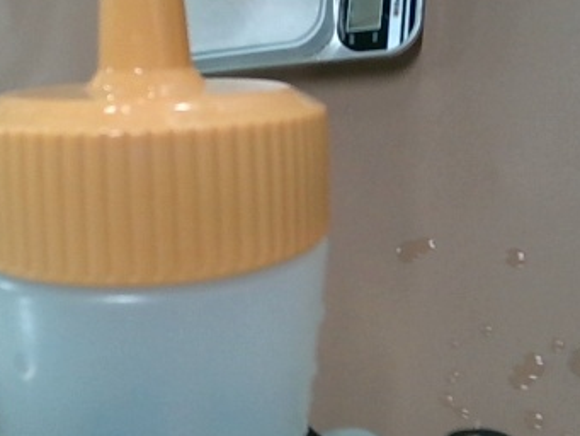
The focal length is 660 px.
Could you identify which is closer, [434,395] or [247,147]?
[247,147]

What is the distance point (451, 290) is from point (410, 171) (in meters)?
0.070

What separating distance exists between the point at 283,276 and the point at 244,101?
0.028 m

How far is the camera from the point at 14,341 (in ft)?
0.332

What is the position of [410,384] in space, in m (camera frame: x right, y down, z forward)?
(0.063, 0.086, 0.361)

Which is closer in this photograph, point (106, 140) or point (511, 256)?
point (106, 140)

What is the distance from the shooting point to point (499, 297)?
0.349m

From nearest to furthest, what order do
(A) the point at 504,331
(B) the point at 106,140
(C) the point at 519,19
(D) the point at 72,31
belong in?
(B) the point at 106,140
(A) the point at 504,331
(C) the point at 519,19
(D) the point at 72,31

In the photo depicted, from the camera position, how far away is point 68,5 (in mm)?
545

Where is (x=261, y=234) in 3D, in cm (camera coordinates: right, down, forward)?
(-0.5, 0.2, 10.2)

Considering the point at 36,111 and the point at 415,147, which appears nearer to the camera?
the point at 36,111

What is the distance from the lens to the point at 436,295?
364mm

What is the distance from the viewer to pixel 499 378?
0.343 metres

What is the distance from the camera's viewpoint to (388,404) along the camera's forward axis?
365 mm

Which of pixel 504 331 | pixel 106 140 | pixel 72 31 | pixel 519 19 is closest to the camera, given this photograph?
pixel 106 140

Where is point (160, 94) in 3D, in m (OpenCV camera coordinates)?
(-0.020, -0.019, 0.101)

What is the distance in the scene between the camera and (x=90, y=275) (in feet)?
0.310

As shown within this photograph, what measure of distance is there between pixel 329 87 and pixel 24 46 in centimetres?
30.6

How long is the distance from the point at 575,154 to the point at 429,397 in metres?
0.146

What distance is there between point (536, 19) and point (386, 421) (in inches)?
9.18

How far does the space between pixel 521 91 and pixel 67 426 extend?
0.322m

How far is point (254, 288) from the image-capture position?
0.105 meters

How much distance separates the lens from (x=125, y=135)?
0.296 ft
